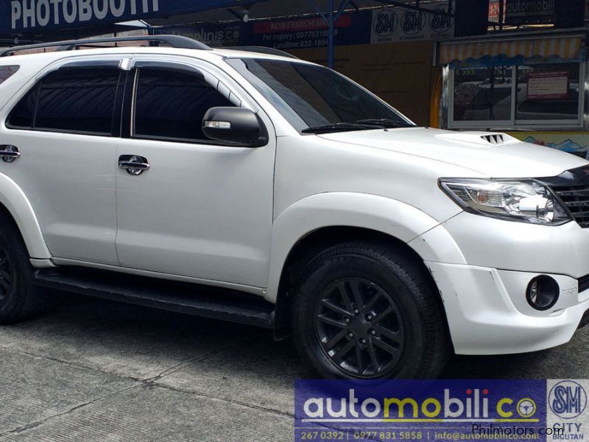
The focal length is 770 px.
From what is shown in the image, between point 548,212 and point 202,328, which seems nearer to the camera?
point 548,212

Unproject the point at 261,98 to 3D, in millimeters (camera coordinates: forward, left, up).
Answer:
(4363, 189, 692)

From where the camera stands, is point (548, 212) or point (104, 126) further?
point (104, 126)

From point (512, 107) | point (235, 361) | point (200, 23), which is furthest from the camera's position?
point (200, 23)

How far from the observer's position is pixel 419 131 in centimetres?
471

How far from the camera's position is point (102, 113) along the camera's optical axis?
16.3 ft

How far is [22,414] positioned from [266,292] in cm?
140

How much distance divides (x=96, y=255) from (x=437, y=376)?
2305 mm

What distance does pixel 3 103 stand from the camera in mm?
5414

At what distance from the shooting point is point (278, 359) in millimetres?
4773

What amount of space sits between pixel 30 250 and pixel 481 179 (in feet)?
10.2

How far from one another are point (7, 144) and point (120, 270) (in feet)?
4.14

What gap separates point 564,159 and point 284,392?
199 centimetres

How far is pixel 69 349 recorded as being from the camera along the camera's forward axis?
504cm

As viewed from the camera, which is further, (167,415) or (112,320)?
(112,320)

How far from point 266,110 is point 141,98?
0.97m

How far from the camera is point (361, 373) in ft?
13.0

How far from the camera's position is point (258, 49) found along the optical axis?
5.34 m

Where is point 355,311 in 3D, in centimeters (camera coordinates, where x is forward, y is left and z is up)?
(396, -31, -47)

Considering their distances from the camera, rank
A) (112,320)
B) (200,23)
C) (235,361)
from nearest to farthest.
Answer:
(235,361)
(112,320)
(200,23)

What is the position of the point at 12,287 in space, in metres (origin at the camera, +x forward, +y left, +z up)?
(5.38, 1.97, -0.46)

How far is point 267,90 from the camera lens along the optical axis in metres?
4.46

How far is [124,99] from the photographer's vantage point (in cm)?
486
